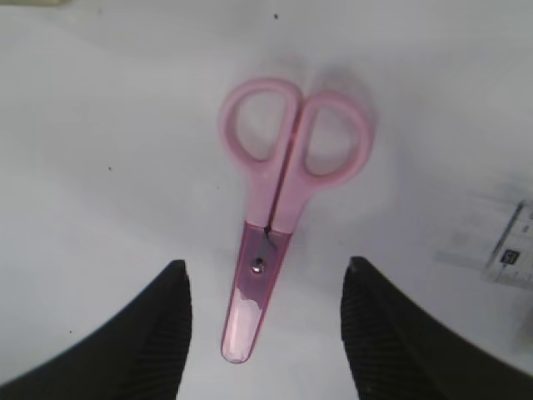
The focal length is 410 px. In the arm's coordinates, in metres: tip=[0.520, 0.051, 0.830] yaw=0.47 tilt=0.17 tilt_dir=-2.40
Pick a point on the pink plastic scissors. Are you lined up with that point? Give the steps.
Pink plastic scissors: pixel (278, 201)
Where the gripper would land: (279, 206)
Error right in the image ≈ -0.001 m
Error up in the image ≈ 0.002 m
Image right, in the arm's axes = (cos(yaw), sin(yaw)) = (cos(0.47), sin(0.47)) = (0.892, 0.453)
Image up, in the arm's axes = (-sin(yaw), cos(yaw)) = (-0.453, 0.892)
Move = error right × image right + error up × image up = -0.001 × (0.892, 0.453) + 0.002 × (-0.453, 0.892) = (-0.002, 0.001) m
Target = tip + move = (0.520, 0.051) + (-0.002, 0.001) = (0.518, 0.052) m
Distance to move = √((-0.002)² + 0.001²) = 0.002 m
Lined up (within 0.02 m)? 0.002 < 0.02, so yes
